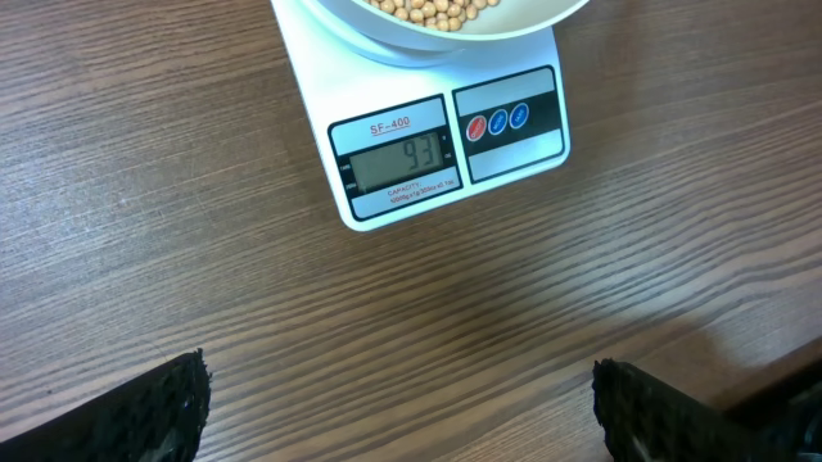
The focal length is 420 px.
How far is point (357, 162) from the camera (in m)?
0.226
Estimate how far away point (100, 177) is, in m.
0.211
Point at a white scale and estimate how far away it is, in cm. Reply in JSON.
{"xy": [434, 132], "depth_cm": 23.5}
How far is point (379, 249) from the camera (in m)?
0.255
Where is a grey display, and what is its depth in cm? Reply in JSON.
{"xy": [409, 158], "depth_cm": 23.4}
